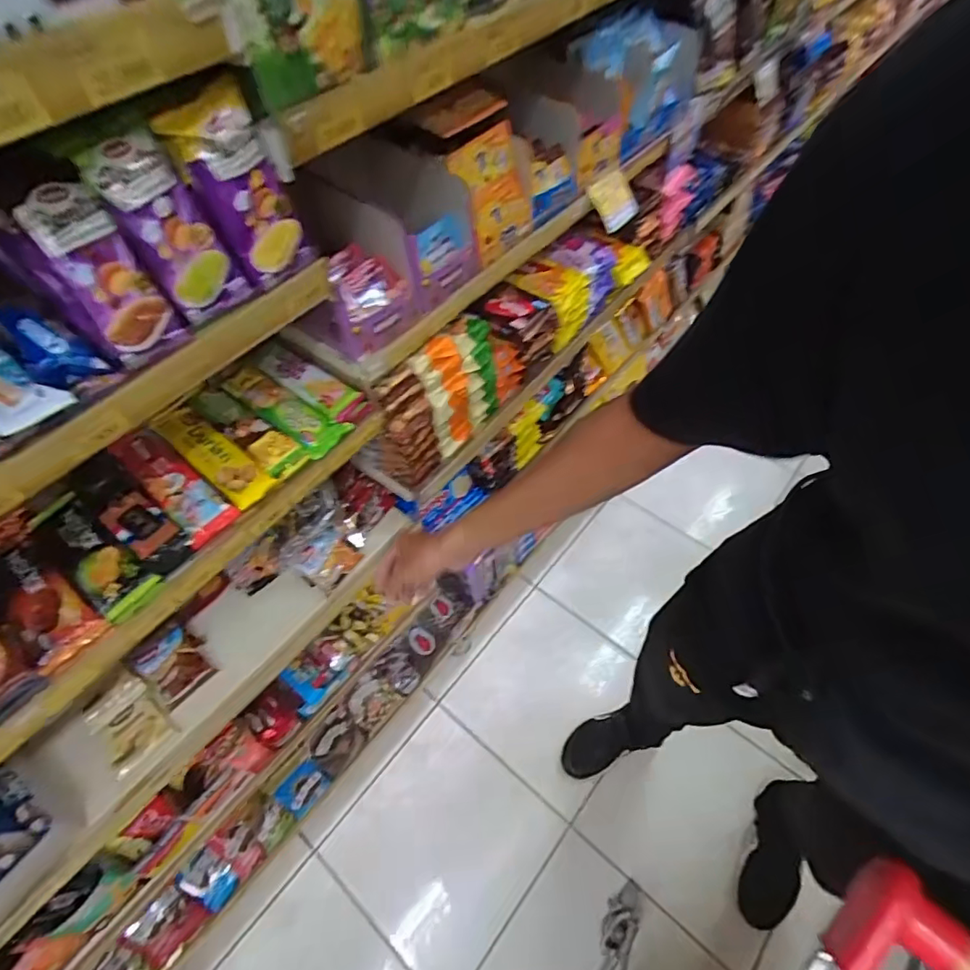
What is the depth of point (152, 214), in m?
0.417
